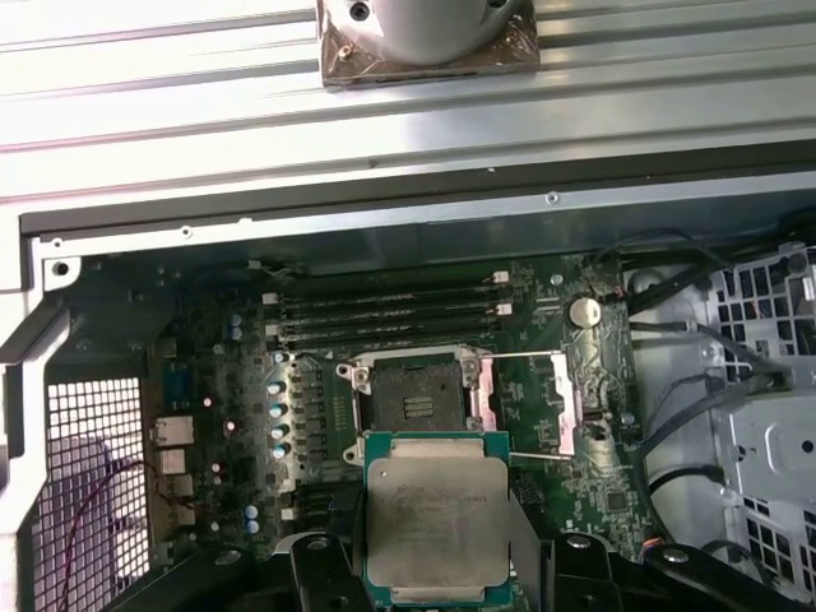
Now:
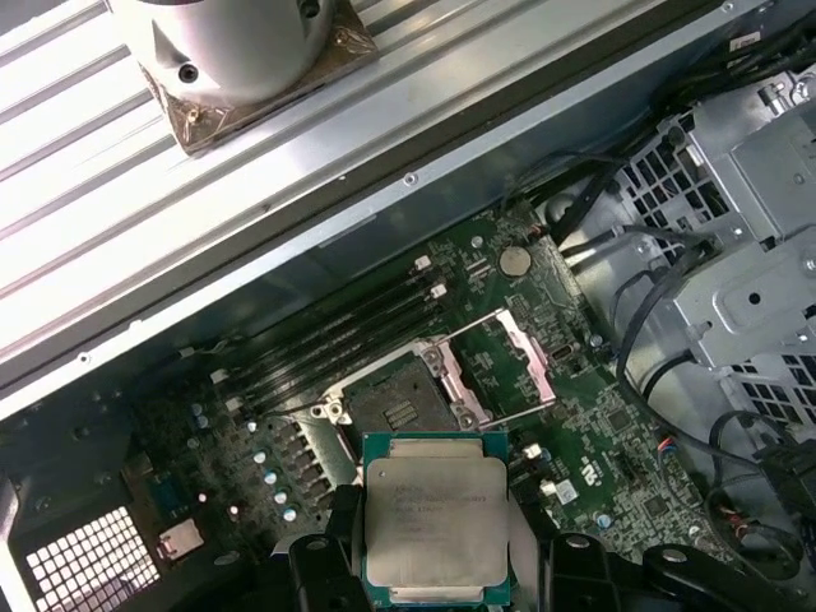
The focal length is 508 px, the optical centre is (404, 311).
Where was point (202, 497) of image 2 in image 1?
[206, 402]
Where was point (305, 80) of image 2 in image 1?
[460, 63]
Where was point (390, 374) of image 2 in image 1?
[425, 366]
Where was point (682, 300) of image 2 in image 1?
[738, 418]
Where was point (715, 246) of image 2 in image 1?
[787, 382]
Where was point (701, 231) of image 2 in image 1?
[778, 362]
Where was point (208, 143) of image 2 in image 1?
[347, 82]
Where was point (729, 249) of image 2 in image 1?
[802, 390]
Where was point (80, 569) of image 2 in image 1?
[85, 417]
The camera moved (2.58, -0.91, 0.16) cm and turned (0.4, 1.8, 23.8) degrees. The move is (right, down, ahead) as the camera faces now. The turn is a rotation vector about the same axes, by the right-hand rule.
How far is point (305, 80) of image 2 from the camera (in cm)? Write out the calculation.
In image 1: (460, 63)
Lens distortion: small
Without the rotation = (460, 63) rotated by (-0.4, -1.8, -23.8) degrees = (341, 69)
Parallax in x = 341 - 305 = 36 px
Pixels from centre = 341 - 404 = -63 px
Depth = (focal length * move right - pixels from centre * move ahead) / parallax = (508 * 2.58 - (-63) * 0.16) / 36 = (1310.64 - (-10.08)) / 36 = 1320.72 / 36 = 36.7 cm
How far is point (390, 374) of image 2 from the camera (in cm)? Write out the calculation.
In image 1: (425, 366)
Lens distortion: small
Without the rotation = (425, 366) rotated by (-0.4, -1.8, -23.8) degrees = (431, 360)
Parallax in x = 431 - 390 = 41 px
Pixels from centre = 431 - 404 = 27 px
Depth = (focal length * move right - pixels from centre * move ahead) / parallax = (508 * 2.58 - 27 * 0.16) / 41 = (1310.64 - 4.32) / 41 = 1306.32 / 41 = 31.9 cm
